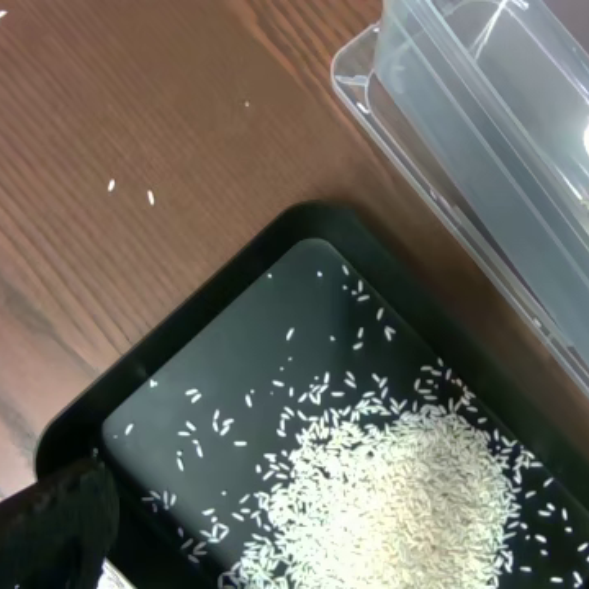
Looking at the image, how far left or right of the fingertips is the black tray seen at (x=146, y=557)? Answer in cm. Left: 11 cm.
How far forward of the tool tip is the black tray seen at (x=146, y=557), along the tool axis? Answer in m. 0.11 m.
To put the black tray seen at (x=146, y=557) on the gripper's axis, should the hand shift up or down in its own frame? Down.
